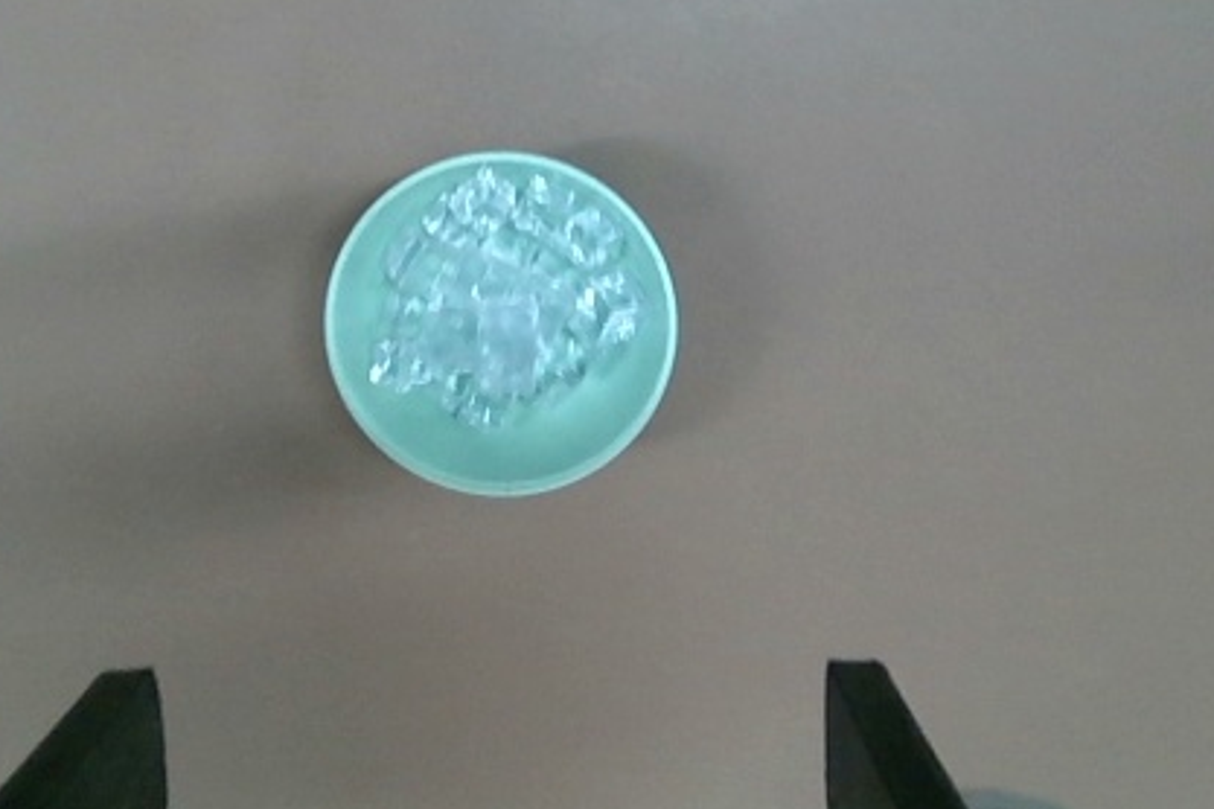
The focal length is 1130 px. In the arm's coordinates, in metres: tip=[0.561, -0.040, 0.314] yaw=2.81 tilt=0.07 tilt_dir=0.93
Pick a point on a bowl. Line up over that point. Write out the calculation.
Bowl: at (636, 420)
Spot straight below the gripper: (549, 292)
Gap right in the picture: about 0.033 m
Gap up in the picture: about -0.047 m
Picture right, in the arm's axes = (cos(yaw), sin(yaw)) = (cos(2.81), sin(2.81)) = (-0.946, 0.326)
Picture up, in the arm's axes = (-sin(yaw), cos(yaw)) = (-0.326, -0.946)
Move = gap right * picture right + gap up * picture up = 0.033 * (-0.946, 0.326) + (-0.047) * (-0.326, -0.946) = (-0.016, 0.055) m
Target = tip + move = (0.561, -0.040) + (-0.016, 0.055) = (0.545, 0.015) m
Length of the move = sqrt((-0.016)^2 + 0.055^2) = 0.057 m
Lined up to begin with (within 0.02 m)? 0.057 >= 0.02, so no
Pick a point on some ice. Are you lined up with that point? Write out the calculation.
Ice: at (499, 301)
Spot straight below the gripper: (549, 292)
Gap right in the picture: about -0.020 m
Gap up in the picture: about -0.004 m
Picture right, in the arm's axes = (cos(yaw), sin(yaw)) = (cos(2.81), sin(2.81)) = (-0.946, 0.326)
Picture up, in the arm's axes = (-sin(yaw), cos(yaw)) = (-0.326, -0.946)
Move = gap right * picture right + gap up * picture up = -0.020 * (-0.946, 0.326) + (-0.004) * (-0.326, -0.946) = (0.020, -0.003) m
Target = tip + move = (0.561, -0.040) + (0.020, -0.003) = (0.581, -0.043) m
Length of the move = sqrt(0.020^2 + (-0.003)^2) = 0.02022 m
Lined up (within 0.02 m)? 0.02022 >= 0.02, so no
